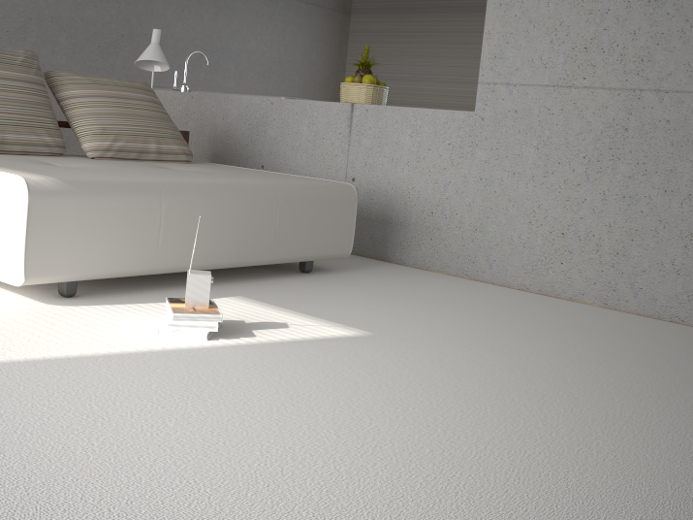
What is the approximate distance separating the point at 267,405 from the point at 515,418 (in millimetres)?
758

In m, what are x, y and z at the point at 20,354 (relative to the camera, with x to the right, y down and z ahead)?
(-1.06, 0.31, 2.77)

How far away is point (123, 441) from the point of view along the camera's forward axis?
2.14 metres

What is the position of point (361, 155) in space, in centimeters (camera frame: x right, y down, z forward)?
(10, -70, 572)

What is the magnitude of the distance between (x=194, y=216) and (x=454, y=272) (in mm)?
1927

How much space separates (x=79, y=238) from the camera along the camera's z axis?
11.6ft

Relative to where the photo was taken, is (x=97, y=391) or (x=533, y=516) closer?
(x=533, y=516)

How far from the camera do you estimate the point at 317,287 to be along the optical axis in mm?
4468

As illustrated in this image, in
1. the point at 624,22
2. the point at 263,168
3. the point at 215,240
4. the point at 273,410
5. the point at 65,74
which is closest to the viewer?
the point at 273,410

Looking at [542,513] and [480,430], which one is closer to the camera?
[542,513]

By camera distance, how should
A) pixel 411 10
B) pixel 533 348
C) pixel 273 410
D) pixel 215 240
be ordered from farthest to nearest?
pixel 411 10 → pixel 215 240 → pixel 533 348 → pixel 273 410

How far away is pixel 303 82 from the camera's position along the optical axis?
1033cm

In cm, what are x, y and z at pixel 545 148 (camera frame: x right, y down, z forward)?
(113, -64, 490)

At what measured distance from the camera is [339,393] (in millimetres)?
2722

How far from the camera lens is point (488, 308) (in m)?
4.36

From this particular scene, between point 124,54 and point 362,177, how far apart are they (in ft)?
12.1

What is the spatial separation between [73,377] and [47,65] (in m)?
5.76

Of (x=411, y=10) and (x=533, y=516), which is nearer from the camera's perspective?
(x=533, y=516)

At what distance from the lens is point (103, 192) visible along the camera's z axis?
3592mm

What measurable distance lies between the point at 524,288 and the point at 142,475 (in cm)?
344

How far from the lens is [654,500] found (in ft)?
7.03

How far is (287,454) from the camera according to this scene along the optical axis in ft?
7.14

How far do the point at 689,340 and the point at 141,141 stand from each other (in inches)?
127
